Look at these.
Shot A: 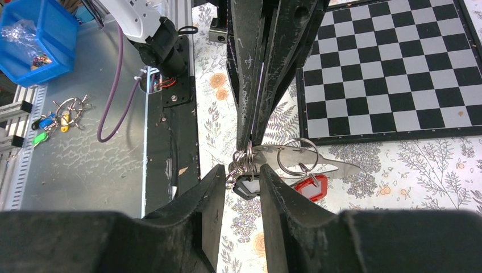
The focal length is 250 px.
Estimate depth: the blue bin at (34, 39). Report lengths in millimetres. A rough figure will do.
643 mm
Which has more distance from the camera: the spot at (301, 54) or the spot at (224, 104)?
the spot at (224, 104)
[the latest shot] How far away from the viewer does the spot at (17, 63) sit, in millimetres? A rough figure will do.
684 mm
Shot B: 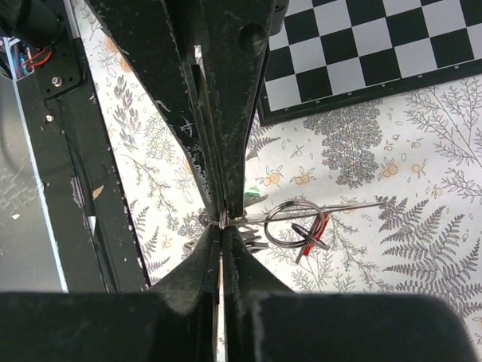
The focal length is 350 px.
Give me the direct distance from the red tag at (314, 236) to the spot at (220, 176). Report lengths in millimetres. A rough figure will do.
289 mm
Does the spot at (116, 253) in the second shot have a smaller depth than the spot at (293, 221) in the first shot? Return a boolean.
false
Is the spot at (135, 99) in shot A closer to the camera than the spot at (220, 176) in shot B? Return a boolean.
false
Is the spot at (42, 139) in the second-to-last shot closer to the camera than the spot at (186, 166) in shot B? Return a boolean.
false
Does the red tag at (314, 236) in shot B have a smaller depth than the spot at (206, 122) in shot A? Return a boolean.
true
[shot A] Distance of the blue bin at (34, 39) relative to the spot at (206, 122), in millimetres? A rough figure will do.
534 mm
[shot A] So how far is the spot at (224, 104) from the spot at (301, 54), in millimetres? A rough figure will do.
367 mm
